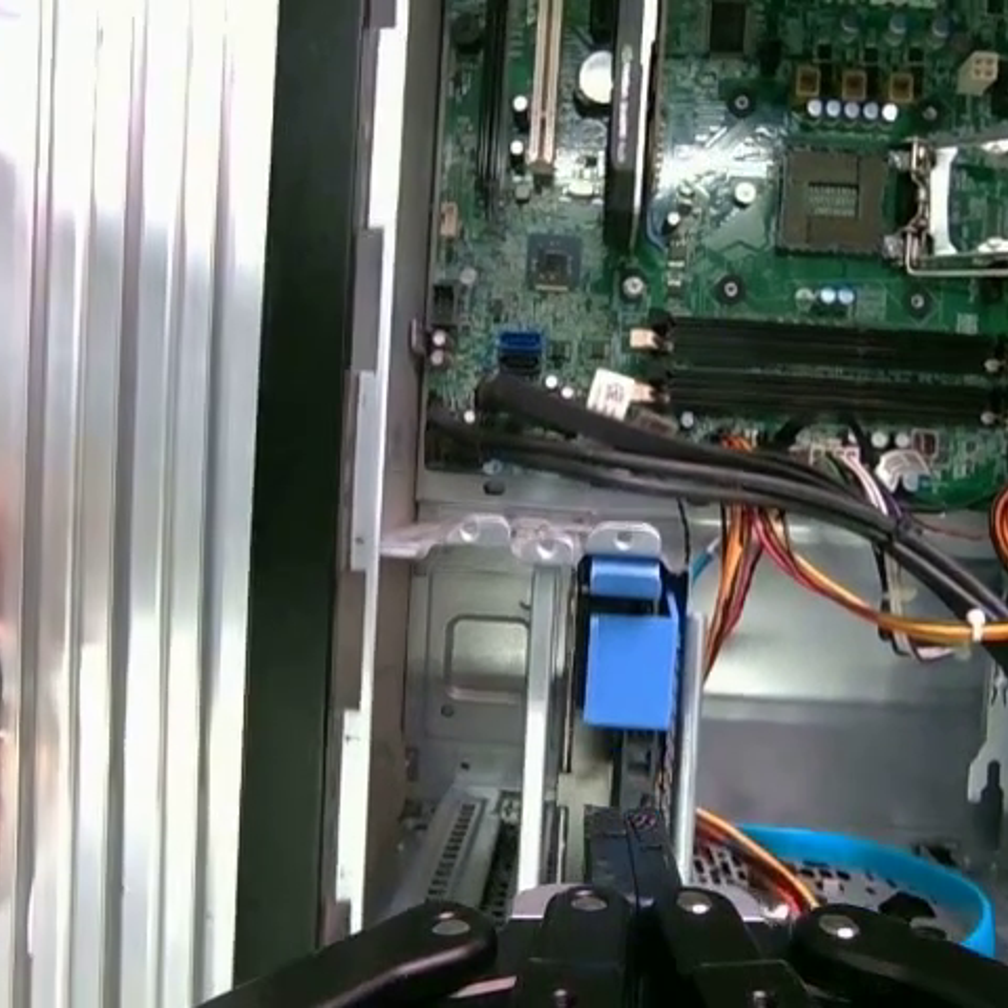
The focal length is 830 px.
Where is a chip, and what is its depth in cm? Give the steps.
Pixel: (834, 187)
Edges: (783, 199), (884, 203)
Span in pixels = √((884 - 783)² + (203 - 199)²) = 101 px
Physical span ≈ 4.0 cm
Distance = focal length × physical span / span in pixels = 830 × 4.0 / 101 = 32.9 cm
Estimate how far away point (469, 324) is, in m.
0.332
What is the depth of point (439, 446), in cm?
32.4
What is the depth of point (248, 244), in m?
0.352
